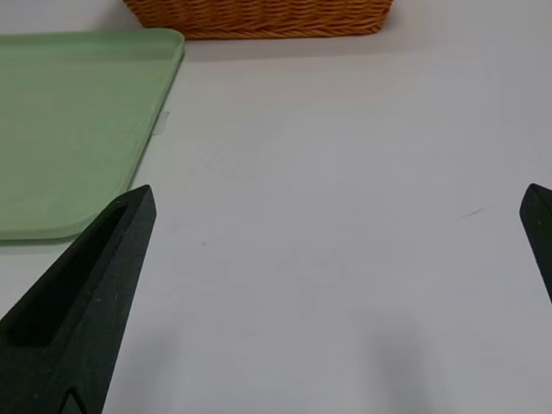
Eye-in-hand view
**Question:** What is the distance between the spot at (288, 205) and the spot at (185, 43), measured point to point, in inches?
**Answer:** 10.3in

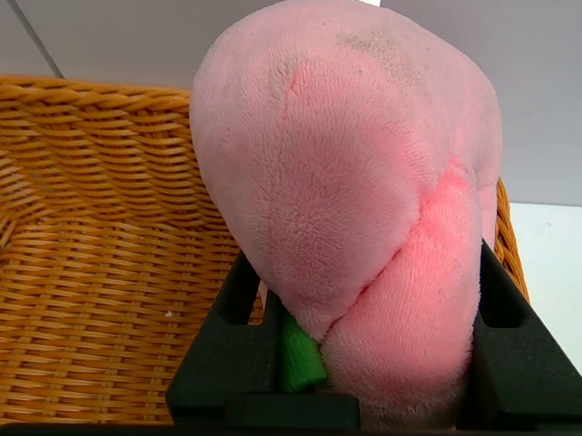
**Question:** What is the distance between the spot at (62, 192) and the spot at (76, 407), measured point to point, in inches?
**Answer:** 4.6in

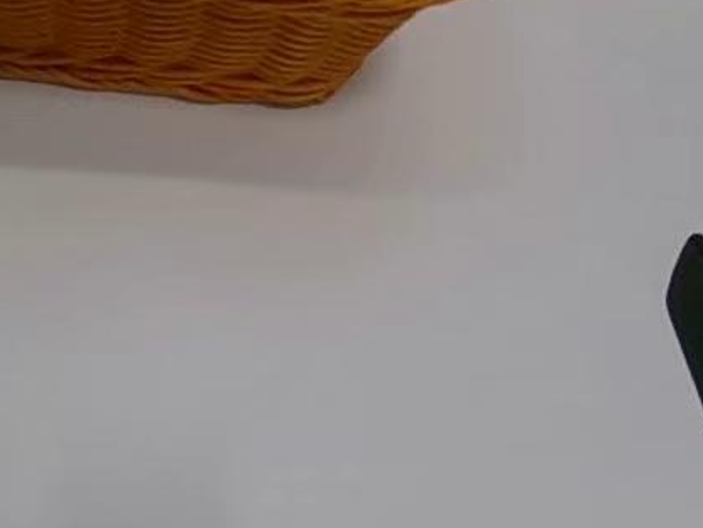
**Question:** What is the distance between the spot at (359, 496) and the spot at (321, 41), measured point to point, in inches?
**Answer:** 6.2in

